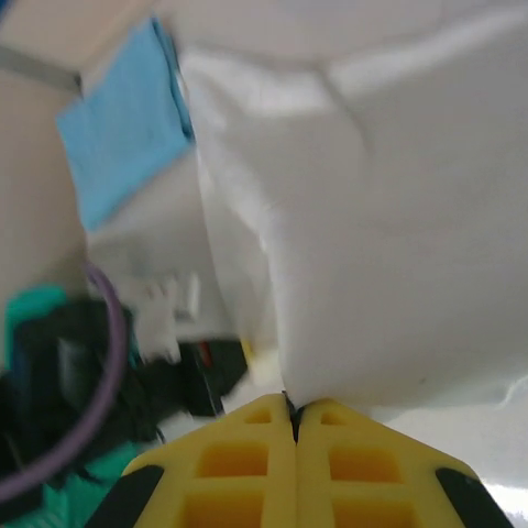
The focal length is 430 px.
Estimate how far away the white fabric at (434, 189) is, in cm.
33.9
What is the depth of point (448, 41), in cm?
33.5
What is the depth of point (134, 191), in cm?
63.1
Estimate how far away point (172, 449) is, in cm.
6.8
